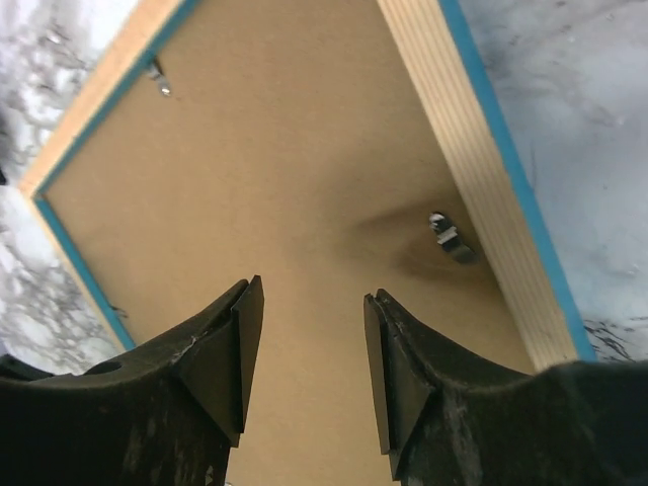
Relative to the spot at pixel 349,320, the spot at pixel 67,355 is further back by 30.5 centimeters.
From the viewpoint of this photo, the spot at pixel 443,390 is 5.7 centimeters away.
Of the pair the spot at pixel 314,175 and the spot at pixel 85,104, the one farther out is the spot at pixel 85,104.
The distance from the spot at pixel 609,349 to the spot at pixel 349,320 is 10.1 centimeters.
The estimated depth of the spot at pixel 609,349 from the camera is 13.8 centimeters.
